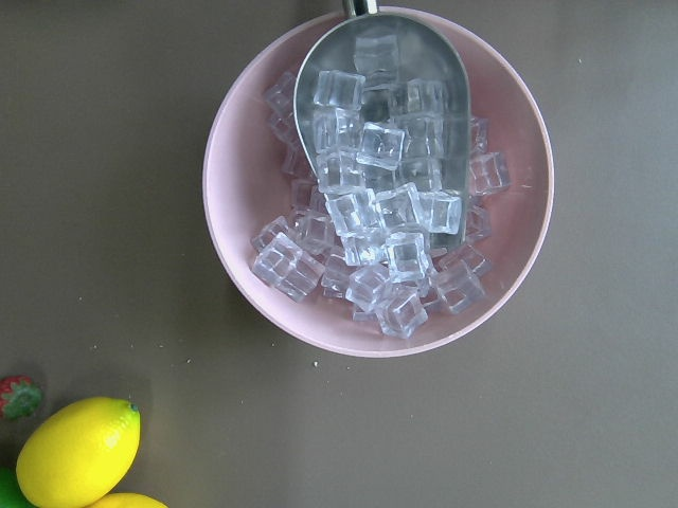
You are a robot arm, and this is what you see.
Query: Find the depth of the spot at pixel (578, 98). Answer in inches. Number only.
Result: 14.6
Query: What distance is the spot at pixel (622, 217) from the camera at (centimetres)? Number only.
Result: 37.1
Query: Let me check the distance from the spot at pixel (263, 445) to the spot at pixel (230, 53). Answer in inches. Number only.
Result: 11.9
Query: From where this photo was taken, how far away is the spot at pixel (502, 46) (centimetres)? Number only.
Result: 37.1
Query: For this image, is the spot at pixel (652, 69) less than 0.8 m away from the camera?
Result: Yep.
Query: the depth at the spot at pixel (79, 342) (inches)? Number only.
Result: 15.0
